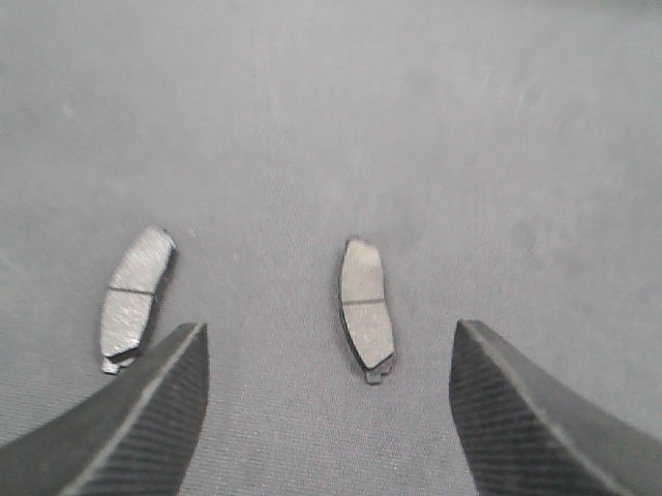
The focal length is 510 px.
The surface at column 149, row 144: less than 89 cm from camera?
yes

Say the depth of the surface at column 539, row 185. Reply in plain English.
Its depth is about 45.5 cm.

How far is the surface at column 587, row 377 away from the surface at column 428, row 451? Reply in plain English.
I'd say 12.8 cm.

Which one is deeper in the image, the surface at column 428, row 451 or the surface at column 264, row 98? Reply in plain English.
Farther: the surface at column 264, row 98

